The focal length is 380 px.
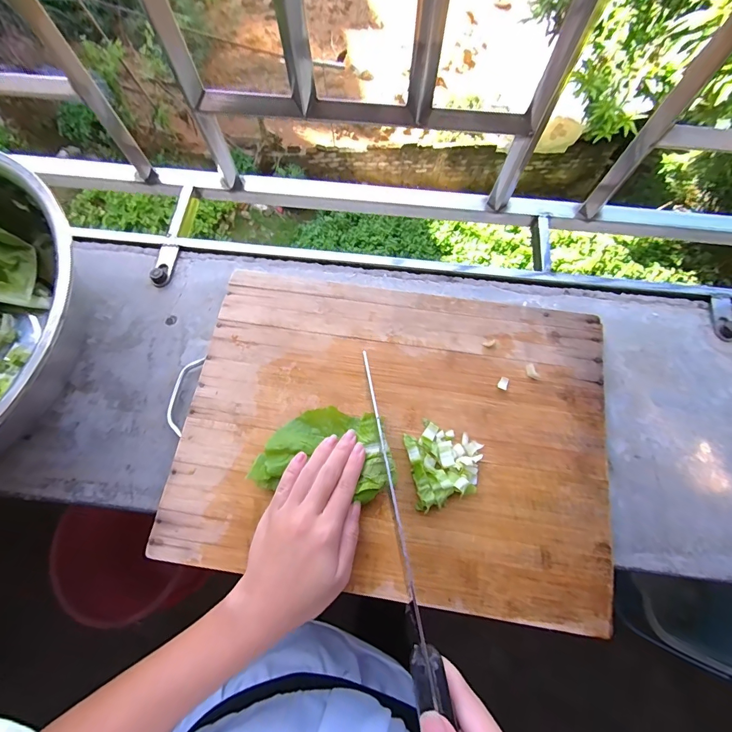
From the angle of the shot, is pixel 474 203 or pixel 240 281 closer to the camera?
pixel 240 281

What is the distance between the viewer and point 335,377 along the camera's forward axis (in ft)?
1.187

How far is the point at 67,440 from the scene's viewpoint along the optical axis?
1.187 ft

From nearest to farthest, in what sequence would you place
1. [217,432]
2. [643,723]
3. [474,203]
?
[217,432] → [474,203] → [643,723]

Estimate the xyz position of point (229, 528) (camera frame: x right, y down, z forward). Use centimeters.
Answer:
(-11.4, 13.6, 31.9)

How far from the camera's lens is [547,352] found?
36.7cm

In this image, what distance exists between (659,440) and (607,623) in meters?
0.171

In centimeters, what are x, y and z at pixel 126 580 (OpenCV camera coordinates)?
(-48.2, 43.1, 76.6)

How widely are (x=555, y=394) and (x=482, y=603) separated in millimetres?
189

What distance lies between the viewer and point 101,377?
1.252 ft

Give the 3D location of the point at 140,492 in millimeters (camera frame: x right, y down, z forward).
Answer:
(-205, 115, 347)

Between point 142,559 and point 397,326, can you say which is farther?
point 142,559

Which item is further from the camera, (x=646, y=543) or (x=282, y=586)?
(x=646, y=543)

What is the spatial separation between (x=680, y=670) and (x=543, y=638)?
430 mm

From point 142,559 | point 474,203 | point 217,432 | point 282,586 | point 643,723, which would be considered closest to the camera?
point 282,586

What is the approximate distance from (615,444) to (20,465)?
1.825 ft

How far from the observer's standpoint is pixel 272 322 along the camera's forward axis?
37.7 cm

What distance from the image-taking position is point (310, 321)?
0.378m

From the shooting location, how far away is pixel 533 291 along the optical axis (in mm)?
412

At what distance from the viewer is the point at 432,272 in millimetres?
420

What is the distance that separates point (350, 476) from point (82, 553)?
0.800 meters

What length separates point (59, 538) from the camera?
805 mm

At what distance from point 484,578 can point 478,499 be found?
0.197 ft
